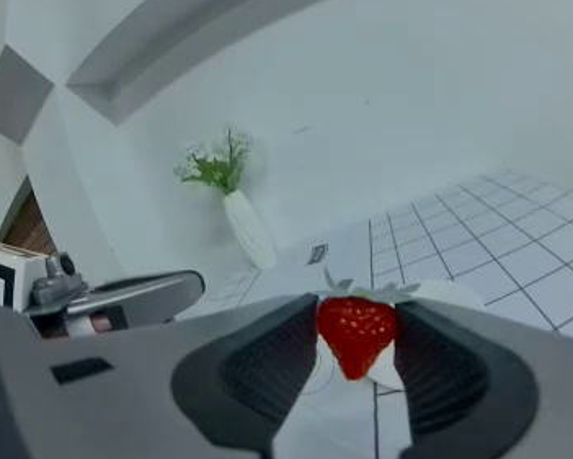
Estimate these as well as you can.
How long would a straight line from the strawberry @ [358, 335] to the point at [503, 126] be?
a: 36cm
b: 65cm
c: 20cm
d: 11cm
b

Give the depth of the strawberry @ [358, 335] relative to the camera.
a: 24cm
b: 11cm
b

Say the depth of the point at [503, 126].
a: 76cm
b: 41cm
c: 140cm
b

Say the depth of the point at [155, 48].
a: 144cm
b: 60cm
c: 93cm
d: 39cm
b

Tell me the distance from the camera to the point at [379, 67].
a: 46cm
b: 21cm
a

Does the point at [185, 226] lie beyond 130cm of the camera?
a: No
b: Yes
a

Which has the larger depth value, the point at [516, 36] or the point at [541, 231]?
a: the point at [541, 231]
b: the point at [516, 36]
b

